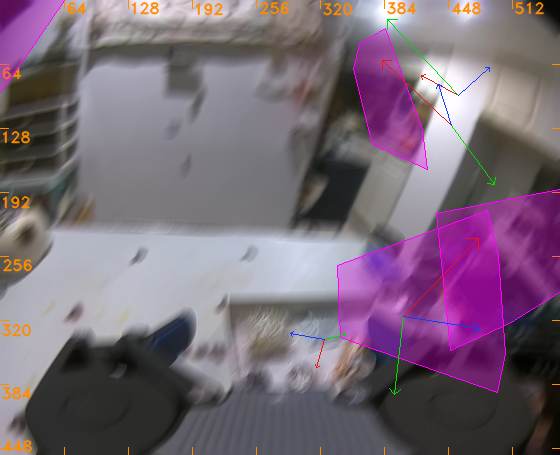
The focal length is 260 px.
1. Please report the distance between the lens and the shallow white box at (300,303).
About 47.1 cm.
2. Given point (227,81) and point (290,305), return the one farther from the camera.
Point (227,81).
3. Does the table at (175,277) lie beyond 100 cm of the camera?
Nope.
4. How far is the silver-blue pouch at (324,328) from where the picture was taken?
About 46.9 cm.
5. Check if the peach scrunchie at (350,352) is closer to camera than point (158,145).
Yep.
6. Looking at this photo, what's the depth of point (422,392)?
About 5.2 cm.
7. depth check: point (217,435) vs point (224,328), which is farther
Point (224,328).
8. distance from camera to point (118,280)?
About 44.1 cm.
